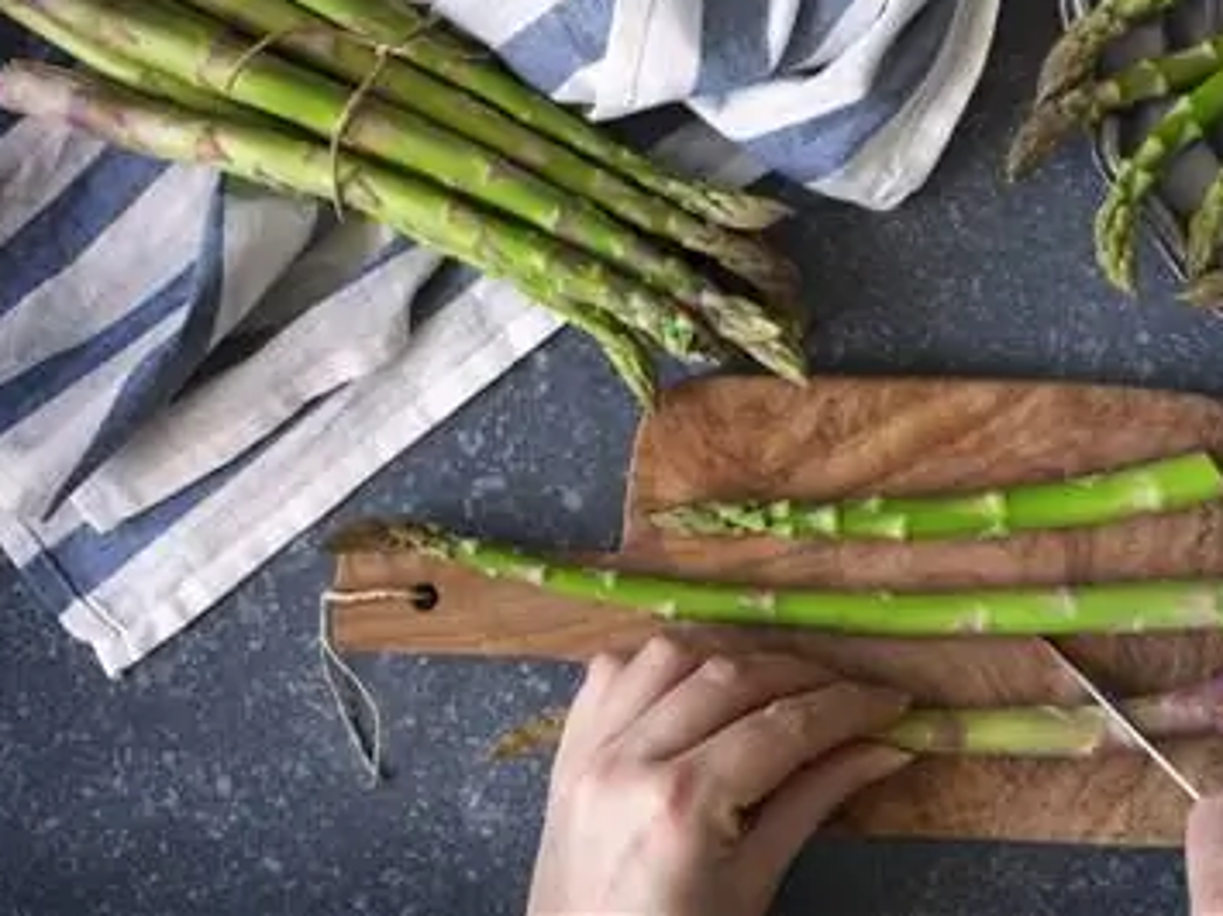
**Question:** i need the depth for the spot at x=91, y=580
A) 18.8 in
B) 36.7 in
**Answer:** B

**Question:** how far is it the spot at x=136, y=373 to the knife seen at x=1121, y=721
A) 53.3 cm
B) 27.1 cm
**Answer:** B

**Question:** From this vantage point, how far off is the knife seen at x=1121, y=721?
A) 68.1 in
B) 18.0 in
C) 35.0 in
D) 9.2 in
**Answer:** C

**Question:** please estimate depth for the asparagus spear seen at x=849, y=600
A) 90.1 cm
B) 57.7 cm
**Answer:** A

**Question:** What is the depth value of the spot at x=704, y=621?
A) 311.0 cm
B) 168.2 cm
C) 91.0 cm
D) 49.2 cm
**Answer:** C

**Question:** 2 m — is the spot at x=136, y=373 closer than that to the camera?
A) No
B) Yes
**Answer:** B

